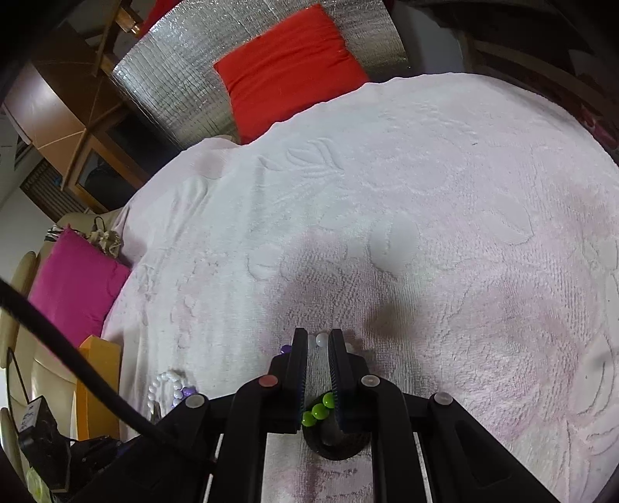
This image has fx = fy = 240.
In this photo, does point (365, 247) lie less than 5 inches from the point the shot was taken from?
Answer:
no
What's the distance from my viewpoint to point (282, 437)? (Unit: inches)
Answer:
Point (282, 437) sits about 5.2 inches away.
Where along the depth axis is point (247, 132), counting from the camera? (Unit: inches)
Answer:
Roughly 22.4 inches.
